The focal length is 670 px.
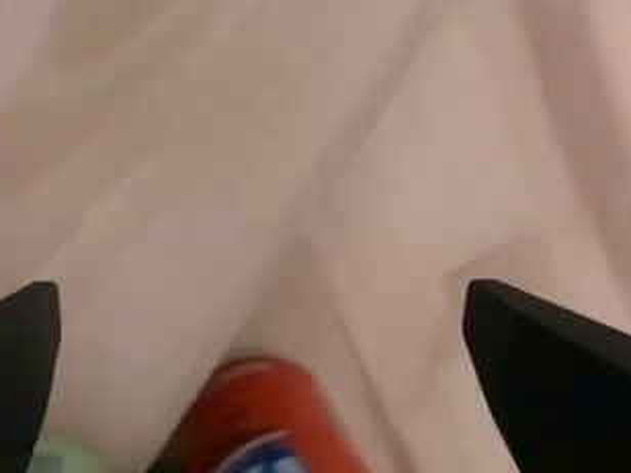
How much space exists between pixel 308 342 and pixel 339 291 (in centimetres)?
2.6

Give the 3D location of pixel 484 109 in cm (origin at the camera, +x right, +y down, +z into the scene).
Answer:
(6.7, -5.2, 27.7)

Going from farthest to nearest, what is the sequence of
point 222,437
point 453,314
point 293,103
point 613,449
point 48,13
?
point 453,314 > point 222,437 > point 293,103 > point 48,13 > point 613,449

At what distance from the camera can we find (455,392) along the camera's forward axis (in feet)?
1.051

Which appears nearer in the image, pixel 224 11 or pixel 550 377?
pixel 550 377

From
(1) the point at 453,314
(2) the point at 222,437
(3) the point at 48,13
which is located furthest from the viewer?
(1) the point at 453,314

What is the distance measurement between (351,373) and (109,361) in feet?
0.389

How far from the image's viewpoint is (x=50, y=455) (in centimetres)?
20.5

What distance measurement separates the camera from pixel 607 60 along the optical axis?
28.7 centimetres

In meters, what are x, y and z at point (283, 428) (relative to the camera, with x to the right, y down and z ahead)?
(-0.012, 0.066, 0.234)

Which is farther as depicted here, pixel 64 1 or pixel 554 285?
pixel 554 285

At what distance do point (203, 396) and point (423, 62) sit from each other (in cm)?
15.7

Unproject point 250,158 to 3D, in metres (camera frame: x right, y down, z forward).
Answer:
(-0.021, -0.025, 0.211)

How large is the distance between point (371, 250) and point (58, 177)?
0.137 metres

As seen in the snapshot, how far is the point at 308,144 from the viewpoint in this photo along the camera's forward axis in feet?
0.705

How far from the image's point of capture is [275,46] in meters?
0.202

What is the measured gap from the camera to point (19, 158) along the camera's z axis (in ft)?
0.622

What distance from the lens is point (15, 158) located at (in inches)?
7.44

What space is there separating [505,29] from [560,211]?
0.277 ft

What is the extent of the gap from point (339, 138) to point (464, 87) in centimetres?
7.9

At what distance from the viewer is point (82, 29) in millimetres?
183

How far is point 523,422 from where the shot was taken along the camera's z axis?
0.099 metres

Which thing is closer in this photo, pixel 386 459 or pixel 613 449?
pixel 613 449
